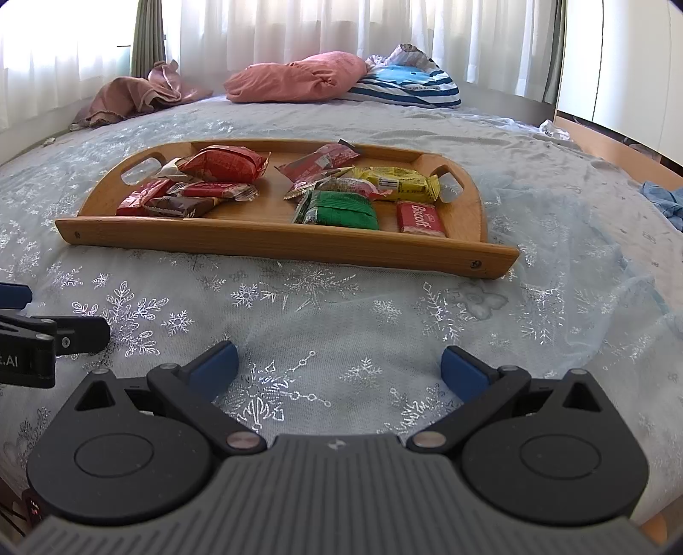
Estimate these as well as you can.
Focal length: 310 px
In this image, which is closer: the brown wrapper at pixel (179,205) or the large red packet at pixel (226,164)? The brown wrapper
In this image, which is closer: the long red wrapper at pixel (317,161) or the crumpled mauve cloth at pixel (136,95)? The long red wrapper
In this image, which is closer: the snowflake-patterned bedspread at pixel (325,325) or the green packet at pixel (341,209)? The snowflake-patterned bedspread
